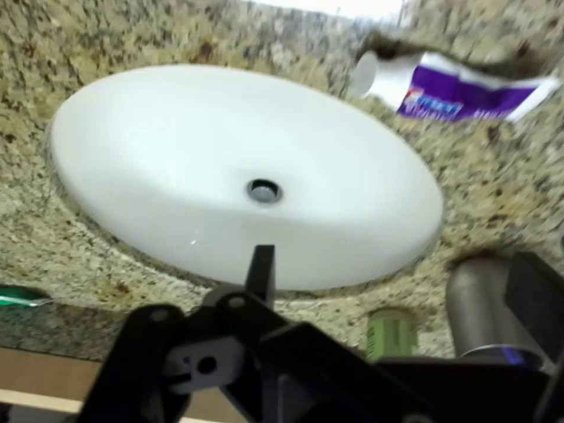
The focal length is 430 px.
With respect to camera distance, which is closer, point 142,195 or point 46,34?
point 46,34

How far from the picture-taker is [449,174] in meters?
0.38

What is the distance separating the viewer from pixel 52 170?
1.582 ft

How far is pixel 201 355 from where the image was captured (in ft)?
0.37

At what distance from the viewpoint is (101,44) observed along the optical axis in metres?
0.34

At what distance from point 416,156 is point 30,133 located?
0.36 m

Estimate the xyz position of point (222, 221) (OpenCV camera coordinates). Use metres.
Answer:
(-0.069, 0.011, 0.511)

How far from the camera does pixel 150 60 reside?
1.133 ft

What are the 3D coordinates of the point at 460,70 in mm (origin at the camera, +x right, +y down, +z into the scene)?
(120, -94, 281)

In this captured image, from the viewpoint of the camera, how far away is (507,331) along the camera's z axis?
0.39 meters

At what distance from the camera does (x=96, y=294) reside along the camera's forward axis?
673 mm

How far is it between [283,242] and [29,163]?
279mm

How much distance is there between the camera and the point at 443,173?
0.39m

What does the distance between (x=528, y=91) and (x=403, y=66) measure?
0.270ft

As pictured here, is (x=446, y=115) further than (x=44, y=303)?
No

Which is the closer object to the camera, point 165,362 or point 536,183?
point 165,362

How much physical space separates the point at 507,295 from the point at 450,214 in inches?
11.12
